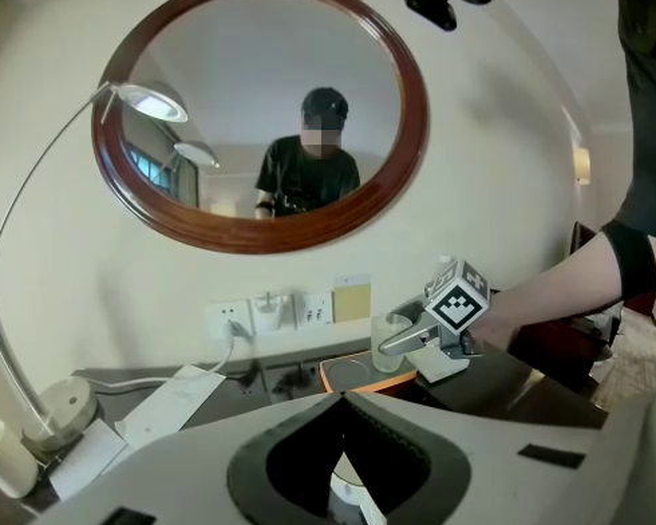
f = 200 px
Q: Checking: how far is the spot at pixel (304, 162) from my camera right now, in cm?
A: 40.9 cm
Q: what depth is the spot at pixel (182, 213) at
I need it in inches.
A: 13.5 in
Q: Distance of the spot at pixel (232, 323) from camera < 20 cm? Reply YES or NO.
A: NO
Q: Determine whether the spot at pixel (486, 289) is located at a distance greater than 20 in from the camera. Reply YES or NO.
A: NO
